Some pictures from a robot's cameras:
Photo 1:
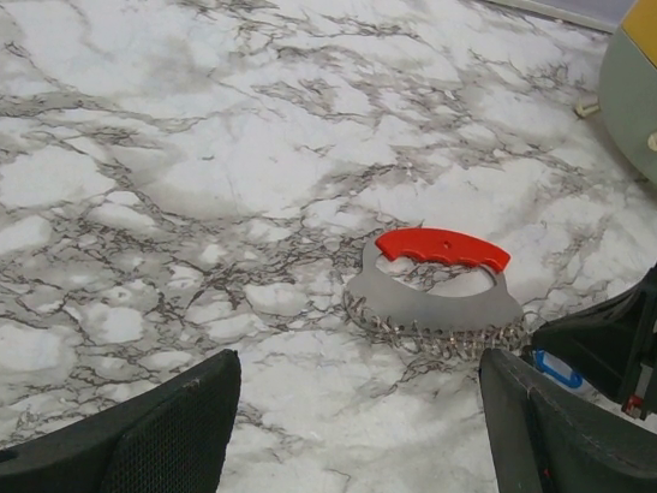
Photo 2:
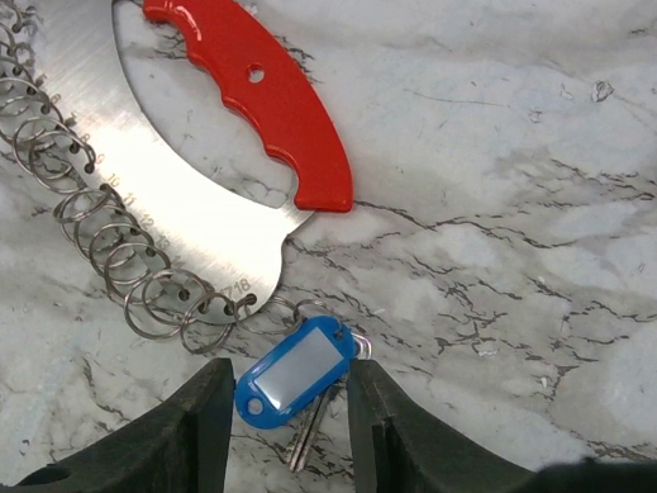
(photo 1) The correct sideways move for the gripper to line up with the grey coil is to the right.
